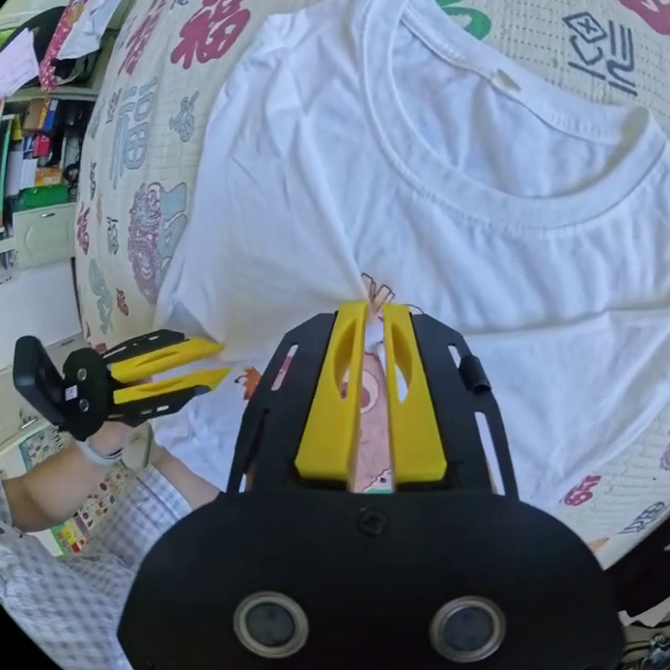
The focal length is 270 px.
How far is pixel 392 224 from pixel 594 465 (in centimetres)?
26.5

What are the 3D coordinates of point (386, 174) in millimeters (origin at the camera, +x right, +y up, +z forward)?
(30, 103, 152)

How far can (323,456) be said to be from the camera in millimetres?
65

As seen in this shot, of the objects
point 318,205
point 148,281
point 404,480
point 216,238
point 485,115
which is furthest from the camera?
point 148,281

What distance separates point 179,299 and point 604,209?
41.2 cm

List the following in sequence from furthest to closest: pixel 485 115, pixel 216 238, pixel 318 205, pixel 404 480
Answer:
pixel 216 238 → pixel 318 205 → pixel 485 115 → pixel 404 480

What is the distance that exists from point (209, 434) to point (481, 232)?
0.445 meters

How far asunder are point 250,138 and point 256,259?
4.15 inches

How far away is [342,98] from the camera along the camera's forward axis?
0.473 ft

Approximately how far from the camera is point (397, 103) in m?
0.130

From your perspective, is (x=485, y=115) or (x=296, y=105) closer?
(x=485, y=115)

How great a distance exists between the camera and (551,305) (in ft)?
0.433

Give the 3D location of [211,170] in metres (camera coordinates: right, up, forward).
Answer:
(-0.125, 0.153, 0.220)

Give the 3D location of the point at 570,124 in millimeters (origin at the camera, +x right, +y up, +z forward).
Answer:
(133, 123, 86)

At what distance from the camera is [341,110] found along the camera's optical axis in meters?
0.148

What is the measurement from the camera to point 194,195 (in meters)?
0.242

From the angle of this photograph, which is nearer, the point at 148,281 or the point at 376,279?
the point at 376,279

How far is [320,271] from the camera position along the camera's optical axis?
20.2cm

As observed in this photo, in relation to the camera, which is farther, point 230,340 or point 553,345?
point 230,340

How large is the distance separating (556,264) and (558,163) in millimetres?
62

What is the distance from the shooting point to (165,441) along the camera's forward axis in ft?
1.614

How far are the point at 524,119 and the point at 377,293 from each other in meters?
0.150

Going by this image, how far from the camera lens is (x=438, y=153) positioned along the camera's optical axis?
13.2cm
